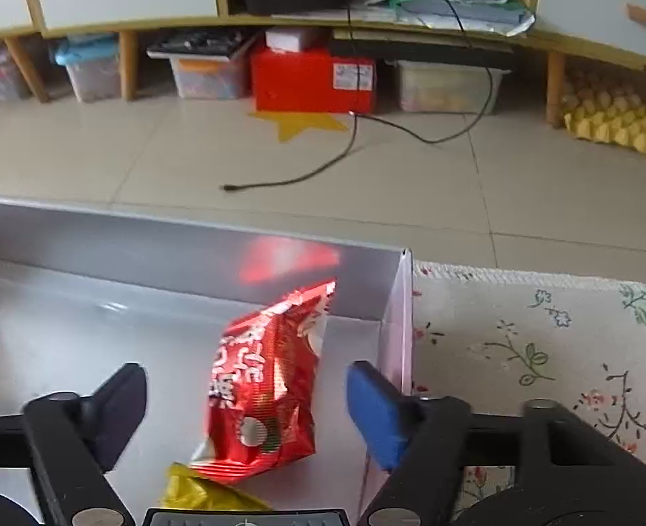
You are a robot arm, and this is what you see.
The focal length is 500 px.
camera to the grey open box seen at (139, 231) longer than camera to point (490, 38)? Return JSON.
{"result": false}
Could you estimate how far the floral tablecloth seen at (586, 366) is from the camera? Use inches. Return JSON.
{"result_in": 8.1}
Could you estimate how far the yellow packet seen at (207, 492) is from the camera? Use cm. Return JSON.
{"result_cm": 14.4}
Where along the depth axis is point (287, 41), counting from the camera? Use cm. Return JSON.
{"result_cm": 84.7}
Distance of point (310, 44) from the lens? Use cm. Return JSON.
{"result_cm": 85.6}
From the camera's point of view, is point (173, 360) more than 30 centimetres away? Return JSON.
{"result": false}
